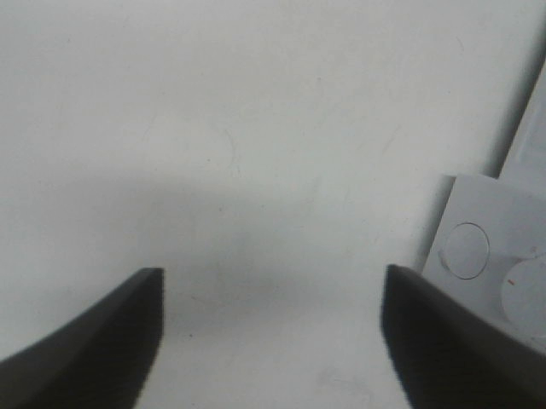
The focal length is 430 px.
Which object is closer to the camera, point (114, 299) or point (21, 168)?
point (114, 299)

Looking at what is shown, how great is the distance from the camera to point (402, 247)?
1.020 feet

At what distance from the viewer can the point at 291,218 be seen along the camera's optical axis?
0.914 feet

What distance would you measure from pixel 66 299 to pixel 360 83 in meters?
0.219

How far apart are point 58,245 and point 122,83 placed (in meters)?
0.097

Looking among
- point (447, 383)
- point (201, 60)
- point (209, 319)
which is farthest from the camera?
point (209, 319)

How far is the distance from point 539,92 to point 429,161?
0.252 ft

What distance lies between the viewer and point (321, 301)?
0.992ft

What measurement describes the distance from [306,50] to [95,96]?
12.2cm

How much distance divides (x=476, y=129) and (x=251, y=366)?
0.229 meters

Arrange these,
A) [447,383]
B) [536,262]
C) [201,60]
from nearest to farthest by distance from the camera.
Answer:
[447,383], [536,262], [201,60]

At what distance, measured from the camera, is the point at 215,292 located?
276mm

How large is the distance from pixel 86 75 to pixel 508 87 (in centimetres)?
27.3

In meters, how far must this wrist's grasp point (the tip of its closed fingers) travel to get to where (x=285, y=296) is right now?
0.178

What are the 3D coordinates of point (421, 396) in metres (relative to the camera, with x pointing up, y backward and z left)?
(-0.048, -0.098, -0.034)

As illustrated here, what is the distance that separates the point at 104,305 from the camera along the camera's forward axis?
93 mm

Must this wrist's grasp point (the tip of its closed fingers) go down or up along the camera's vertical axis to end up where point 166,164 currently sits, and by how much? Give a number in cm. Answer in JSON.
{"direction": "up", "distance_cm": 4.4}

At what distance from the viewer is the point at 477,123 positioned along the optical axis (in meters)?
0.301

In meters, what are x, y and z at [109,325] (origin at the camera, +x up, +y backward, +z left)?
(-0.027, -0.085, 0.032)

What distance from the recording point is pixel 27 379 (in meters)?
0.066

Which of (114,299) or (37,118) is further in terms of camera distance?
(37,118)

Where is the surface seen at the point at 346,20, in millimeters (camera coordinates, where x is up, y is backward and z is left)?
(100, -256, -44)

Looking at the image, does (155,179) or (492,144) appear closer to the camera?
(155,179)

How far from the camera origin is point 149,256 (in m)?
0.257

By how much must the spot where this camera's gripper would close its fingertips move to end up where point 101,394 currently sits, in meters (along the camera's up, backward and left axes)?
(-0.007, 0.040, 0.032)

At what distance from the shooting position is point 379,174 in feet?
0.950

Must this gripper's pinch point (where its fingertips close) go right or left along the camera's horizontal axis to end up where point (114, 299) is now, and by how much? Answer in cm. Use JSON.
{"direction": "left", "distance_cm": 3.5}
